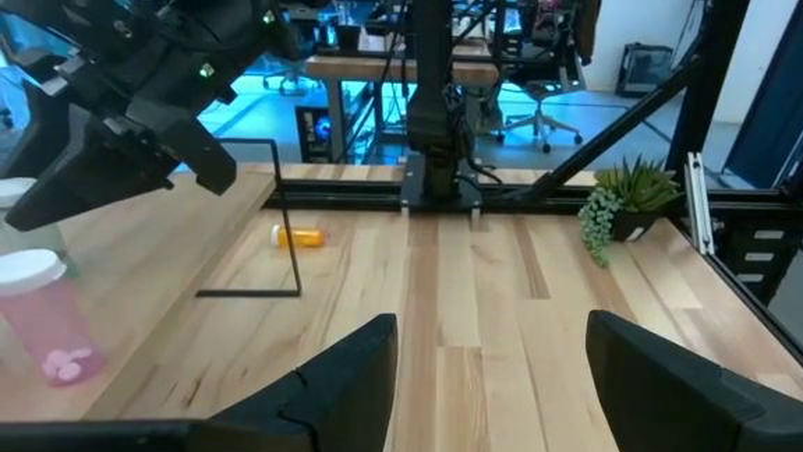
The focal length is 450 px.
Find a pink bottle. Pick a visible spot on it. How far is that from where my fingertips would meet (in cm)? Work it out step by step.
Where the fingertips would meet: at (492, 333), depth ≈ 11.0 cm
Pink bottle: at (42, 313), depth ≈ 19.7 cm
Forward = object depth - fingertip depth = 19.7 - 11.0 = 8.7 cm
Right of the fingertips ≈ -19.0 cm
Down from the fingertips ≈ 0.7 cm
Distance = sqrt(forward^2 + right^2 + down^2) = sqrt(8.7^2 + (-19.0)^2 + 0.7^2) = 20.9 cm
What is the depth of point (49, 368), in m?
0.207
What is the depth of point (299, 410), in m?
0.061
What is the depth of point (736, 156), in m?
3.018
